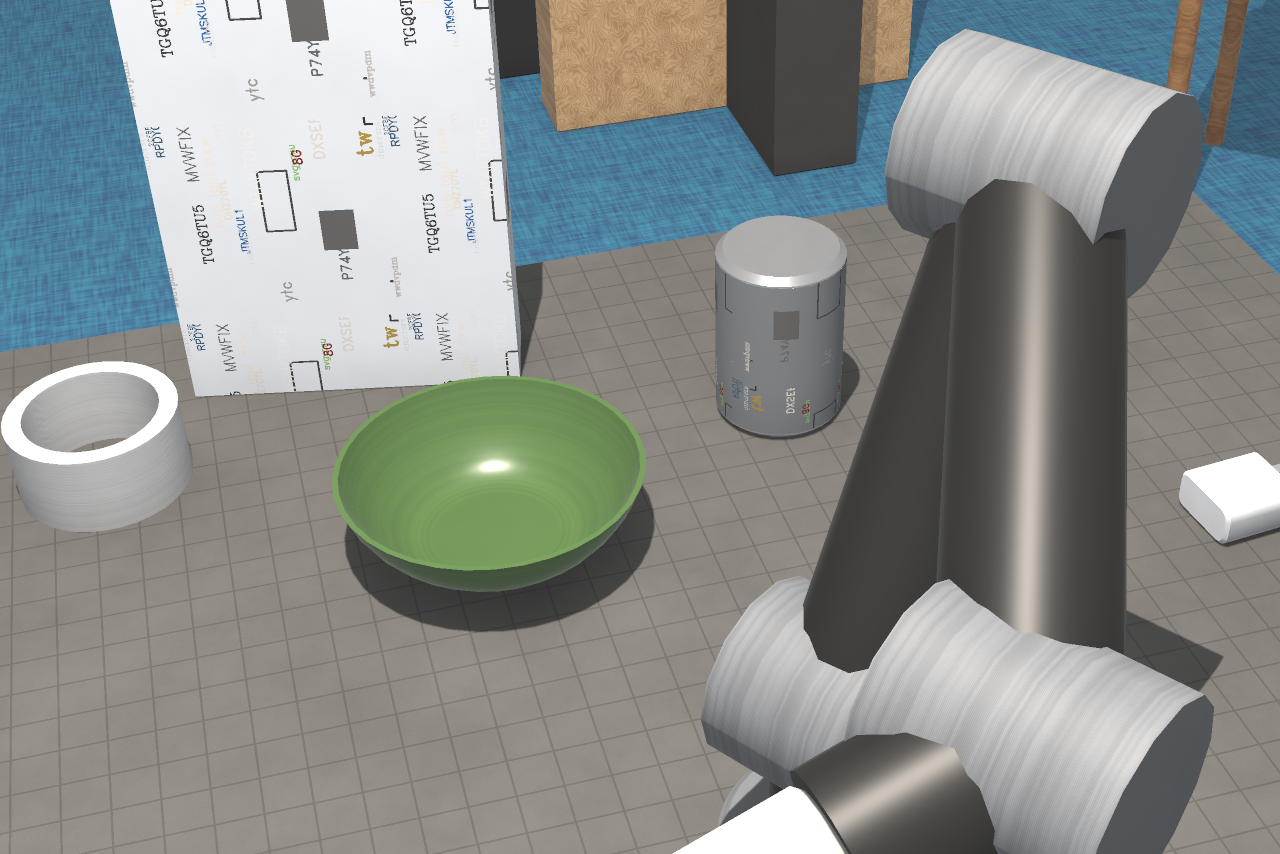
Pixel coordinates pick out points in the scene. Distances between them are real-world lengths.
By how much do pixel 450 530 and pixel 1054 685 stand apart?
0.50 metres

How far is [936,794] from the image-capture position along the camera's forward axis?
22.08 inches

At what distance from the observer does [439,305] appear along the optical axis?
1090 mm

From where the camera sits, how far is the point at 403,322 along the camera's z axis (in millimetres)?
1096

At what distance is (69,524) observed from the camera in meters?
1.02

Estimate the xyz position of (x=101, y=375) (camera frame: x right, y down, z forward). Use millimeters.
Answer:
(-311, -30, 1064)

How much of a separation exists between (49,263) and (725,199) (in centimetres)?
95.3

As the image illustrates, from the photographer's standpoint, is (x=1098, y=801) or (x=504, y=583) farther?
(x=504, y=583)

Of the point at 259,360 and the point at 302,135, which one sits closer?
the point at 302,135

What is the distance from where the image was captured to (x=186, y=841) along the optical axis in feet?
2.77

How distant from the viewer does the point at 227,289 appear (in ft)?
3.53

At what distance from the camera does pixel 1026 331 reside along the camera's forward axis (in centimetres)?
63.0

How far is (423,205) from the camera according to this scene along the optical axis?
1.05 metres

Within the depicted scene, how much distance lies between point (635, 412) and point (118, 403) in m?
0.30

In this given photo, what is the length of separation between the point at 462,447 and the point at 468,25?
23.4cm

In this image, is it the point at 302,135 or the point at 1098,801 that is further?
the point at 302,135

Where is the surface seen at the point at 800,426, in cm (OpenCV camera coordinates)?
(9.3, 0.0, 106.5)
